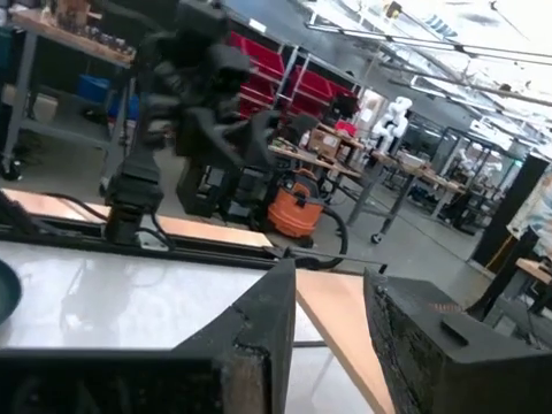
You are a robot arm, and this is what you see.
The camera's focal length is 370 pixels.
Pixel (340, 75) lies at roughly 4.81 m from the camera.
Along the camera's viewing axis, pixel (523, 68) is 4.45 m out.
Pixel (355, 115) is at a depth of 4.54 m.
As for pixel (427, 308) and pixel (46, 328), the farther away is pixel (46, 328).
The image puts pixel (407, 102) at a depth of 3.47 m.
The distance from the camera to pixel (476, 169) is 4.92 m.
